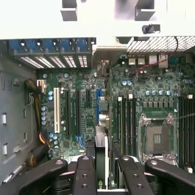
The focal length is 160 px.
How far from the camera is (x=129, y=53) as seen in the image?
28.6cm

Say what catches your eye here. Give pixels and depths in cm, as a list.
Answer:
- thin dark gpu card (101,140): 14.2 cm
- green motherboard (86,110): 31.6 cm

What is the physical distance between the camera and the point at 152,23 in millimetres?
172

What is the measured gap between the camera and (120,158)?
0.367ft

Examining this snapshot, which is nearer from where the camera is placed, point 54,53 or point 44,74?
point 54,53

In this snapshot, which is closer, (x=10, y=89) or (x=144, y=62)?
(x=10, y=89)

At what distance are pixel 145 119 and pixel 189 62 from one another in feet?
0.44

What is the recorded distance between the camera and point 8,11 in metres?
0.33

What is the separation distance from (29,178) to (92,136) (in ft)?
0.77

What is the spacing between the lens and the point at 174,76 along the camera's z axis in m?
0.32

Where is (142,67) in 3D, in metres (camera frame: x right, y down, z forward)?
(0.088, -0.060, 0.317)

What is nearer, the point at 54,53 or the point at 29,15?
the point at 54,53

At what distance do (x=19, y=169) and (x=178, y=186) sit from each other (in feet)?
0.71

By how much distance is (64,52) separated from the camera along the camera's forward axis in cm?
20.9

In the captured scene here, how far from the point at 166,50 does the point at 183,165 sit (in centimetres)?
22.6

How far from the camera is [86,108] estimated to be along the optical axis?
0.32 m

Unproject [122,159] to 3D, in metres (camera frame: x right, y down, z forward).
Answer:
(0.017, 0.043, 0.110)

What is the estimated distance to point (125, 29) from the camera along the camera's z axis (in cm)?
16.9
